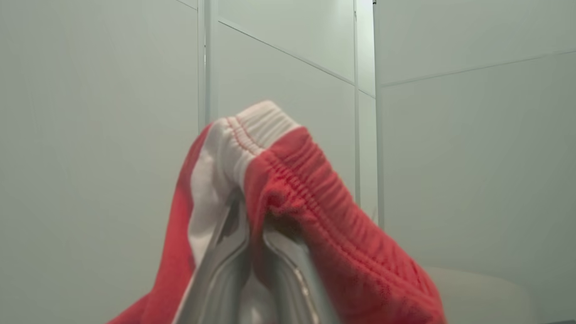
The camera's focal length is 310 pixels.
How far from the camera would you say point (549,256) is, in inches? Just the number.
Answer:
38.1
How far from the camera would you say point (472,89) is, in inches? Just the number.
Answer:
43.2
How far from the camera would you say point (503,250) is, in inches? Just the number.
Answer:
41.4
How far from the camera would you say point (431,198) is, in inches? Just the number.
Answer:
46.2
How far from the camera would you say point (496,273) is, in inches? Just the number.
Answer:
40.9
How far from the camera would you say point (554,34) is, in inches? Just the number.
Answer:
38.1
